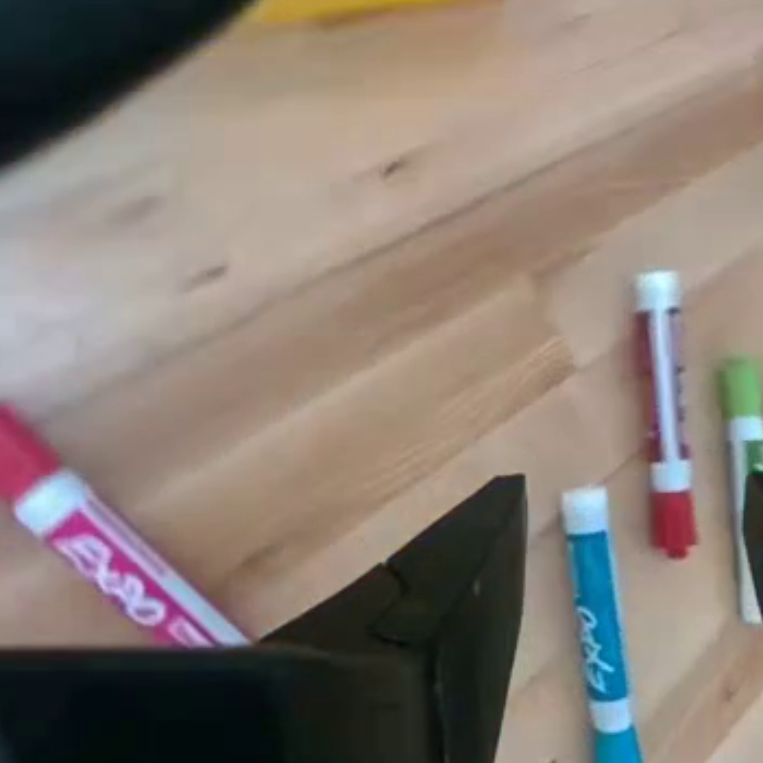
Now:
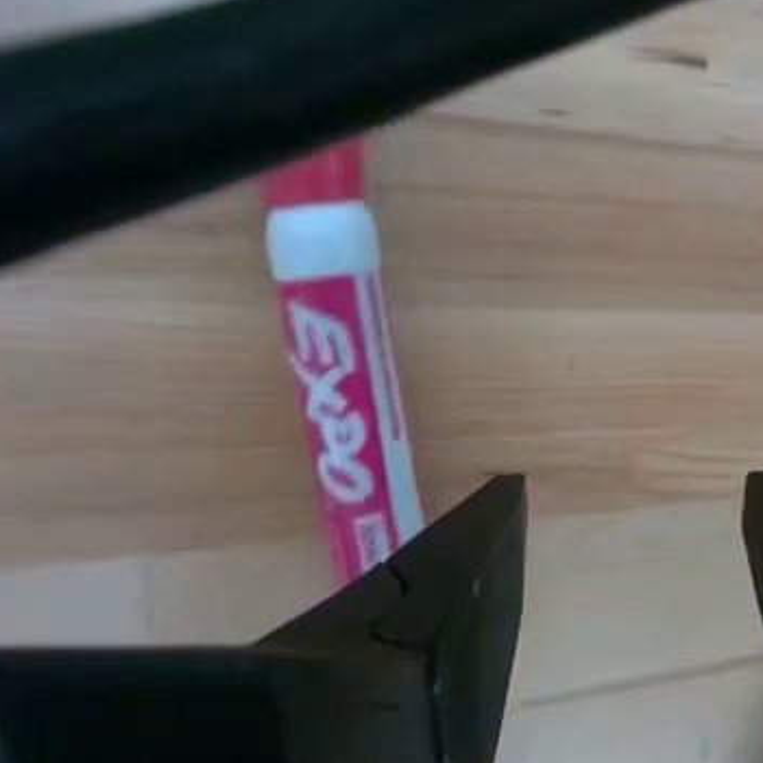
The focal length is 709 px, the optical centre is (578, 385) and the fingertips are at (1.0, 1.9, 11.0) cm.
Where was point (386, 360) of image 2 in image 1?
[130, 537]
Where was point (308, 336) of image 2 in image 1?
[76, 554]
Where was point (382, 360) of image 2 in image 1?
[127, 539]
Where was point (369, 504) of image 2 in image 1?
[170, 617]
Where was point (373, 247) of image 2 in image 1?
[82, 486]
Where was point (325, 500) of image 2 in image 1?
[145, 628]
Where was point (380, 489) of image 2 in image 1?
[171, 606]
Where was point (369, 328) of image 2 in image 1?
[107, 528]
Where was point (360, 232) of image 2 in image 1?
[69, 483]
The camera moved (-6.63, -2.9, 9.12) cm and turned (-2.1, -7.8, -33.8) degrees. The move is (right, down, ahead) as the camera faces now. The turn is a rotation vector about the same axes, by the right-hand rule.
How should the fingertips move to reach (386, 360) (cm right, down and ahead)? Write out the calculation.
Match in image 1: (130, 537)
Lens distortion: small
Corrected for the turn = (130, 537) rotated by (2.1, 7.8, 33.8) degrees = (250, 274)
Shift in x = 250 - 386 = -136 px
Pixels from centre = 250 - 578 = -328 px
Depth = (focal length × move right - pixels from centre × move ahead) / shift = (709 × (-6.63) - (-328) × 9.12) / (-136) = (-4700.67 - (-2991.36)) / (-136) = -1709.31 / (-136) = 12.6 cm
Right of the camera = (x - centre x) × depth / focal length = (386 - 578) × 12.6 / 709 = -3.4 cm
Down from the camera = (y - centre y) × depth / focal length = (360 - 385) × 12.6 / 709 = -0.4 cm
Offset = (right, down, depth) - fingertips = (-3.4, -0.4, 12.6) - (1.0, 1.9, 11.0) = (-4.4, -2.3, 1.6) cm
Between the fingers? no
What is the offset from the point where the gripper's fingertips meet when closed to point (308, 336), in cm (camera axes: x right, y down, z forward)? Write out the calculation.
Match in image 1: (76, 554)
Lens distortion: too large to triangulate
Estimated depth ≈ 11.4 cm
Right of the camera = (x - centre x) × depth / focal length = (308 - 578) × 11.4 / 709 = -4.3 cm
Down from the camera = (y - centre y) × depth / focal length = (336 - 385) × 11.4 / 709 = -0.8 cm
Offset = (right, down, depth) - fingertips = (-4.3, -0.8, 11.4) - (1.0, 1.9, 11.0) = (-5.3, -2.7, 0.4) cm
Between the fingers? no
